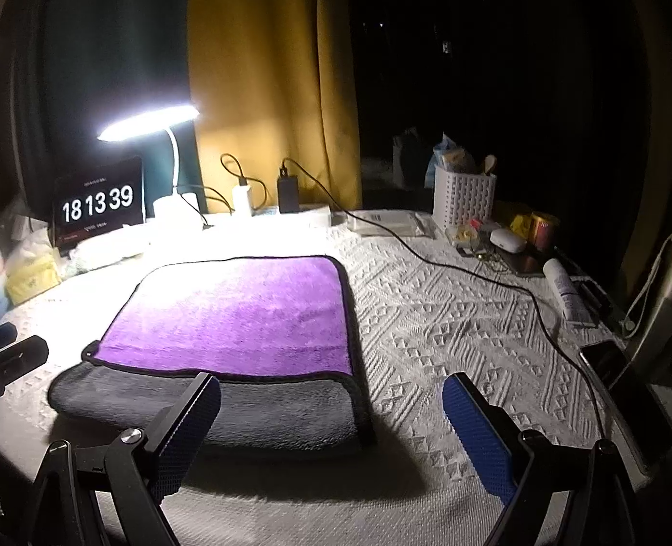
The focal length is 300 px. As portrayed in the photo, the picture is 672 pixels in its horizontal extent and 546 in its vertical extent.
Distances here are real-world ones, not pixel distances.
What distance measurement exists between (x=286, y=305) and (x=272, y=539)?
0.805ft

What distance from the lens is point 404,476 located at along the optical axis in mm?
163

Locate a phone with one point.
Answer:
(610, 361)

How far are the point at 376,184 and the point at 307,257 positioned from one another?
0.863 ft

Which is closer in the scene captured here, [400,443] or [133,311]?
[400,443]

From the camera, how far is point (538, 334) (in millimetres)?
274

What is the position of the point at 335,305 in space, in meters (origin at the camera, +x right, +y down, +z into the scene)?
(-0.001, 0.036, 0.332)

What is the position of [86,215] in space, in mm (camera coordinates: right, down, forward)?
(-545, -137, 473)

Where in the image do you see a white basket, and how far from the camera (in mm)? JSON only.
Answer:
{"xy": [463, 197], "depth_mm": 484}

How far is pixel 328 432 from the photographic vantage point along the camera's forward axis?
172 mm

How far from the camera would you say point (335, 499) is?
15.0 centimetres

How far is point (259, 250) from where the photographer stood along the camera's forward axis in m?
0.468

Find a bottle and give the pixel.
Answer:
(668, 284)

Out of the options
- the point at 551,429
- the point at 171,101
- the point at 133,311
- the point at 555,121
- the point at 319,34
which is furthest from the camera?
the point at 555,121

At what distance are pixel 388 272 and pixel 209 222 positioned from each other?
0.393 meters

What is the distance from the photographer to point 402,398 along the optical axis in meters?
0.223

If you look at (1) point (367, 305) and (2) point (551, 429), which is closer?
(2) point (551, 429)

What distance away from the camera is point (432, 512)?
5.35 inches

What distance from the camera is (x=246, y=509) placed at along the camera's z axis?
14.0cm

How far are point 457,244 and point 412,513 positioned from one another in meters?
0.399

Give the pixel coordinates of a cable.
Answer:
(480,277)
